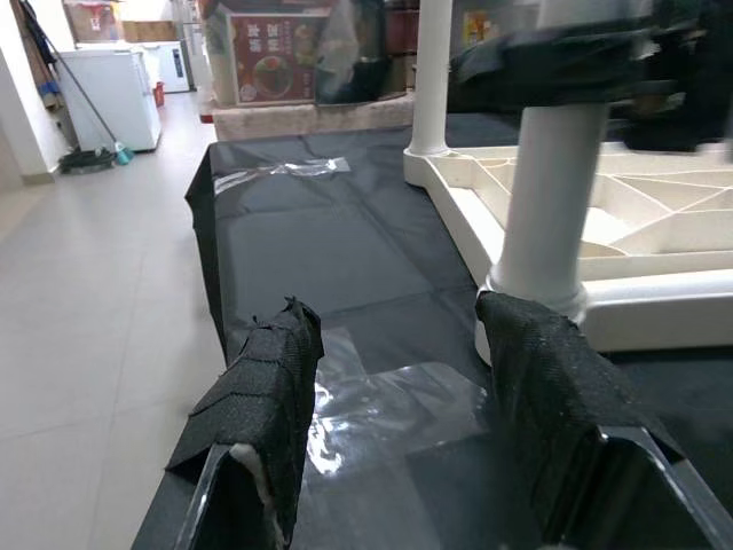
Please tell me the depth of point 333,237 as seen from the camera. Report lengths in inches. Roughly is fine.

about 16 in

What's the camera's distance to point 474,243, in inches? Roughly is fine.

about 13 in

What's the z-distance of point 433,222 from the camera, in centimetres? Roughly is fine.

about 43 cm

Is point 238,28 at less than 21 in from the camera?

no

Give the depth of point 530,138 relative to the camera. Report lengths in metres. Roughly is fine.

about 0.20 m

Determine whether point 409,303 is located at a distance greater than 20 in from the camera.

no

